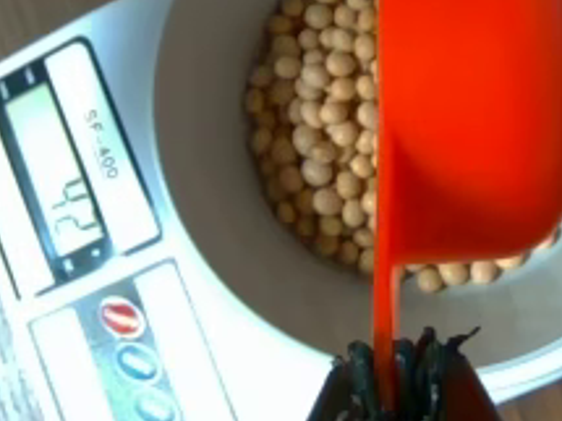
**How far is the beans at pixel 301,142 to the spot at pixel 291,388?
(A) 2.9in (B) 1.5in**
A

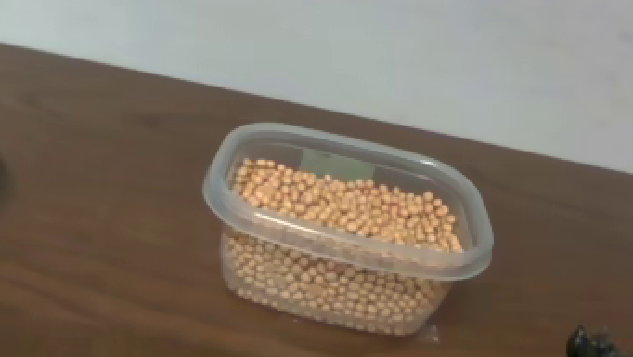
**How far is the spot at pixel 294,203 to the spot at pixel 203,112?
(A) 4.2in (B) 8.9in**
B

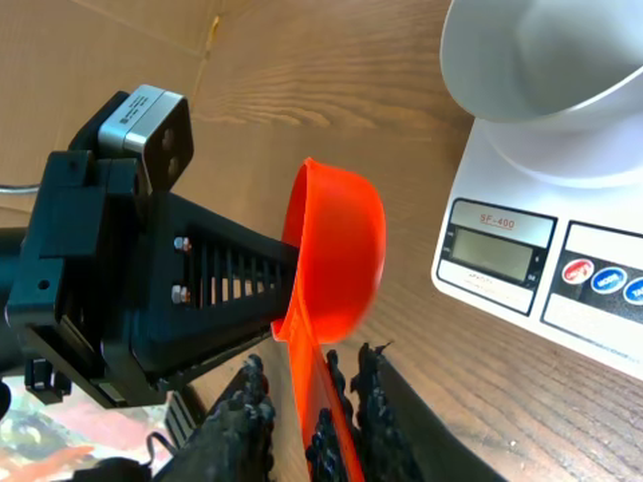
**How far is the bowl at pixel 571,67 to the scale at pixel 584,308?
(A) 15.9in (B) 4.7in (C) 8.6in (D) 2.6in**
B

